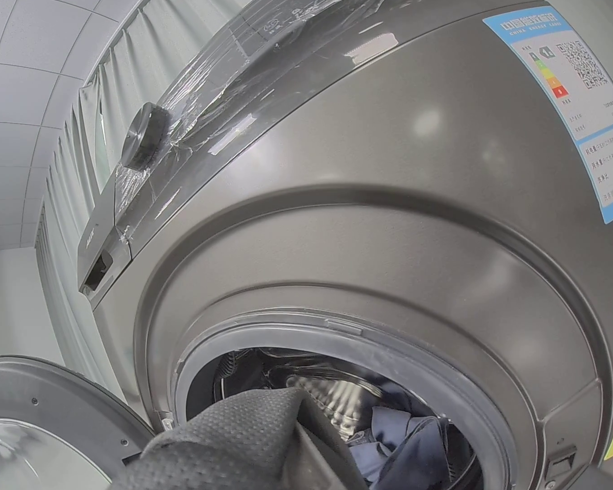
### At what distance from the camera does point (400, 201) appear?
4 inches

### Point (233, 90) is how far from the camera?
5 inches

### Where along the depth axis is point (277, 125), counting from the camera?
5 inches

